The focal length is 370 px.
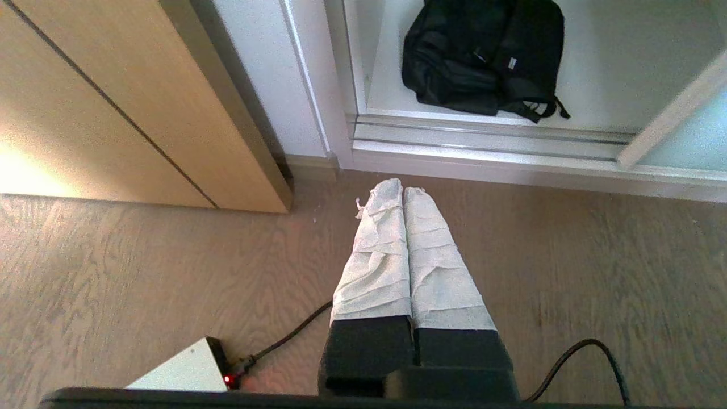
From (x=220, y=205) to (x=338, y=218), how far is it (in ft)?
0.815

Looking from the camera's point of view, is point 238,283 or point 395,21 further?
point 395,21

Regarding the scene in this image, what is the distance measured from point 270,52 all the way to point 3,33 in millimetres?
281

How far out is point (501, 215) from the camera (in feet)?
2.521

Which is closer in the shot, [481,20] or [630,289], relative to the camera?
[630,289]

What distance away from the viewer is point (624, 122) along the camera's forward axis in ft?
2.461

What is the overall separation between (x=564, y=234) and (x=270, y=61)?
0.640 m

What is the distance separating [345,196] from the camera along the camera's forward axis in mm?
803

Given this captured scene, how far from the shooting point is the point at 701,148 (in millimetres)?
647

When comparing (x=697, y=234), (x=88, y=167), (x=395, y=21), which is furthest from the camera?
(x=395, y=21)

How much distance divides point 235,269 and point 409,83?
525 mm

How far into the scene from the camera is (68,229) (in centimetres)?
81.7

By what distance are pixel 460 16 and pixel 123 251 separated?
34.75 inches

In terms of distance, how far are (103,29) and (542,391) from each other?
0.796 meters

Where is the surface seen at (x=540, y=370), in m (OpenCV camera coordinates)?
(0.309, 0.286, 0.644)

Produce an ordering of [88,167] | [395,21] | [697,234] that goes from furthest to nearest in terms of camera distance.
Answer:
1. [395,21]
2. [697,234]
3. [88,167]

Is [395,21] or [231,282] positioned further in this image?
[395,21]

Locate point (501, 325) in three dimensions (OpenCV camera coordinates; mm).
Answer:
(253, 217, 679)

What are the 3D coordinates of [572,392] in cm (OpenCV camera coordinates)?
(35.6, 31.7, 62.7)

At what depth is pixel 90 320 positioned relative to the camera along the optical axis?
2.399 feet

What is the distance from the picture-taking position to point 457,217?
0.771m

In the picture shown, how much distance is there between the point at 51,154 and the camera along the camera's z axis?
625 millimetres

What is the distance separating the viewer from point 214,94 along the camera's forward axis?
43.8 cm
